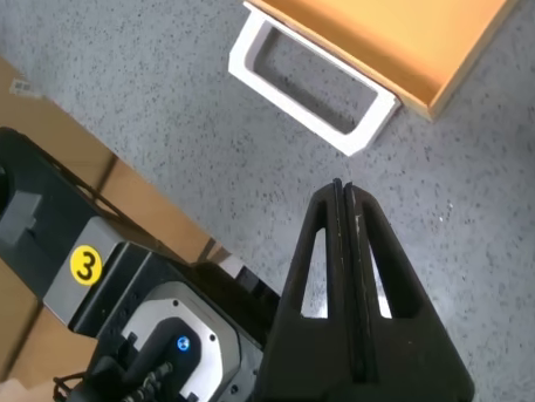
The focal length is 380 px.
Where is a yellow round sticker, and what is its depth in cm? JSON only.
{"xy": [84, 265], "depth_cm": 46.3}
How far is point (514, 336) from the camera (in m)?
0.298
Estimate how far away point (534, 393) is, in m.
0.295
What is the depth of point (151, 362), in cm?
45.3
